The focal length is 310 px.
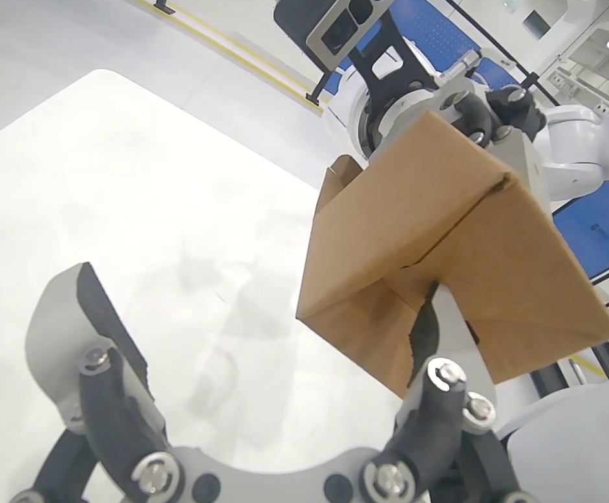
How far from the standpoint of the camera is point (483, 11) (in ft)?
13.601

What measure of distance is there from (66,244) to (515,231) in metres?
0.346

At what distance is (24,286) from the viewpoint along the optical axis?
235mm

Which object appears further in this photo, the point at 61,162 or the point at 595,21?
the point at 595,21

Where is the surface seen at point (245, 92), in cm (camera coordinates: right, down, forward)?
(-43.6, -116.7, 230.3)

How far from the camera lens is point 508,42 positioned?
427.3cm

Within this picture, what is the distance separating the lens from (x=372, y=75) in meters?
0.220

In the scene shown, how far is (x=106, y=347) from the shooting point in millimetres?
74

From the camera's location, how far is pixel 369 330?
12.2 centimetres

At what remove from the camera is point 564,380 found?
204.0cm

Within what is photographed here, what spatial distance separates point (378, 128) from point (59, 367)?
0.232 metres

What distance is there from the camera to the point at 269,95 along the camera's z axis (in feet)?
8.243

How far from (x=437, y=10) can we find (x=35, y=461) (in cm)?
325.8

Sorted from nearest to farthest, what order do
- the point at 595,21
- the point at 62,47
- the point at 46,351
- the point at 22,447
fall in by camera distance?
1. the point at 46,351
2. the point at 22,447
3. the point at 62,47
4. the point at 595,21

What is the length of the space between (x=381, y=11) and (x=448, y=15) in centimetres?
311.4

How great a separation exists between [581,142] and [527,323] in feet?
1.274

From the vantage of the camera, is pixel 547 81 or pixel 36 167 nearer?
pixel 36 167

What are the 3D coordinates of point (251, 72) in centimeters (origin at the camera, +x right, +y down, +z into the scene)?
(-44.5, -149.3, 261.0)

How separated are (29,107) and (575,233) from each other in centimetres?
484.2

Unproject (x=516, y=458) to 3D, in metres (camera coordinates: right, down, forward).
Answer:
(0.312, 0.301, 0.440)

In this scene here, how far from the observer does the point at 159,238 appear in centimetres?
34.8

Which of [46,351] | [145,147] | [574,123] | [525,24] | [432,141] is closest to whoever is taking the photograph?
[46,351]

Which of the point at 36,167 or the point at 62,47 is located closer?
the point at 36,167
